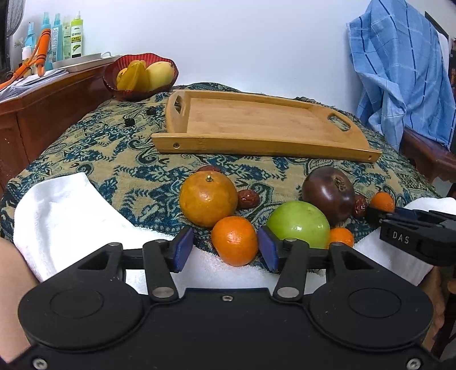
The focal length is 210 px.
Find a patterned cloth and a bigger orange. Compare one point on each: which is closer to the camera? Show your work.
Patterned cloth: at (110, 145), depth ≈ 28.9 cm
Bigger orange: at (208, 197), depth ≈ 17.7 cm
Compare the depths: 17.7 < 28.9
Answer: bigger orange
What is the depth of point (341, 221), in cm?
20.8
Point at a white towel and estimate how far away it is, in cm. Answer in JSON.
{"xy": [390, 258], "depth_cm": 16.6}
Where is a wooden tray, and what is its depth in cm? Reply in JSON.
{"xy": [221, 122], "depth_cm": 35.9}
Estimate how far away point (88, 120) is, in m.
0.388
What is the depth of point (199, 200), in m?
0.177
